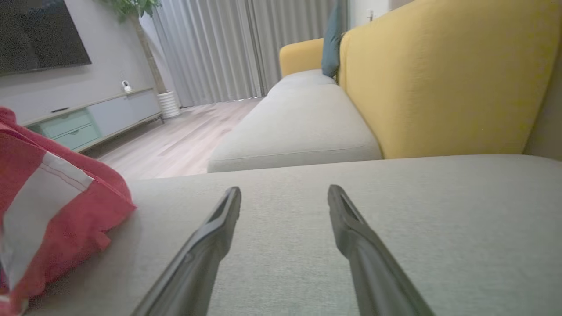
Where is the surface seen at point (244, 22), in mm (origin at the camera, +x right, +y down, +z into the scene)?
(-553, -2338, 3245)

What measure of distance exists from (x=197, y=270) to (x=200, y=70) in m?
4.282

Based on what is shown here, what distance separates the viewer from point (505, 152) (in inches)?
19.54

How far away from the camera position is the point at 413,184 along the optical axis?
34.4 centimetres

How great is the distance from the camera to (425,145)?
1.709 feet

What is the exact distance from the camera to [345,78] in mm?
1505

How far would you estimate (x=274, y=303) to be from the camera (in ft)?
0.708

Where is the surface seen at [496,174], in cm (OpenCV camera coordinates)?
(35.2, -0.2, 33.9)

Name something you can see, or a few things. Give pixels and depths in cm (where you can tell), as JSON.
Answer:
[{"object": "dark screen", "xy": [40, 35]}, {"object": "low sideboard", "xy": [88, 119], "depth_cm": 202.0}]

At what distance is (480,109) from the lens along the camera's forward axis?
0.455m

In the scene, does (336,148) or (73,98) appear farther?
(73,98)

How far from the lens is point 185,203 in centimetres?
40.5

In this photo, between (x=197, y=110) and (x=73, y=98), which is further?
(x=197, y=110)

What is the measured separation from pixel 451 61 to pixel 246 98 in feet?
12.150

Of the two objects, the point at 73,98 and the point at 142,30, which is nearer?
the point at 73,98

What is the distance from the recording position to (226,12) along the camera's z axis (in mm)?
3212

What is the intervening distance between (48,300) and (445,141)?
2.538 feet

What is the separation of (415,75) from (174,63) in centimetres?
422.4
